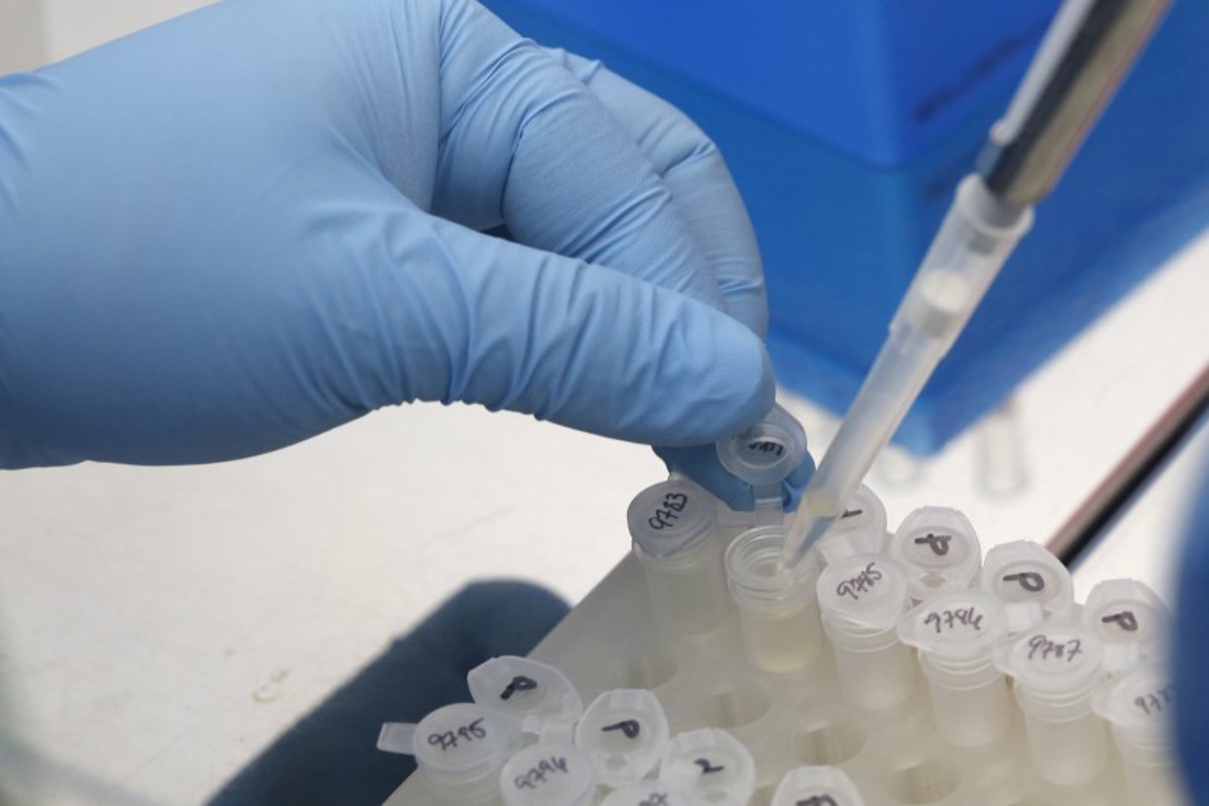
[request] Camera-to-tube cap at x=526, y=693 range?
(1) 607mm
(2) 315mm
[reply] 2
[request] How far does the camera sit from the spot at x=94, y=679?
(1) 196mm
(2) 381mm
[reply] 2
[request] Depth estimate for the microcentrifuge tube at x=1058, y=699, please.
(1) 292mm
(2) 518mm
(3) 919mm
(4) 164mm
[reply] 1
[request] In this picture, how far from the camera is the spot at x=922, y=439?
(1) 404mm
(2) 787mm
(3) 207mm
[reply] 1
[request] Distance between the spot at x=922, y=439 and the microcentrifuge tube at x=1058, y=699 please
(1) 236mm
(2) 116mm
(3) 165mm
[reply] 2
[request] Estimate the true distance between the spot at x=726, y=52 and the tube cap at x=526, y=693.
(1) 143mm
(2) 250mm
[reply] 1
[request] Tell me how far into the scene the spot at x=726, y=52 sits, measured from the camera.
(1) 3687mm
(2) 412mm
(3) 1775mm
(4) 855mm
[reply] 2
[request] How far is the spot at x=786, y=334 from where the picture was taken?
(1) 1358mm
(2) 433mm
(3) 928mm
(4) 634mm
[reply] 2
